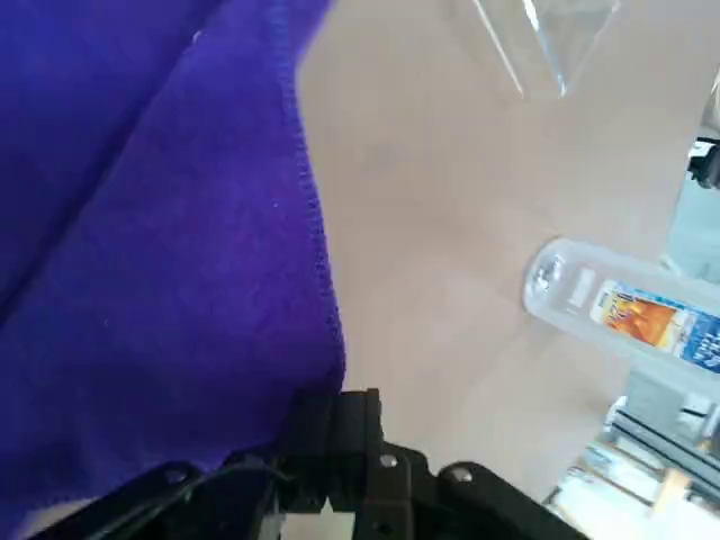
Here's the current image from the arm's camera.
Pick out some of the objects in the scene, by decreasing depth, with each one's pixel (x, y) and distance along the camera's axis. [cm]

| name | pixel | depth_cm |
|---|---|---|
| clear plastic bottle | [667, 325] | 34.3 |
| clear plastic container | [543, 46] | 32.6 |

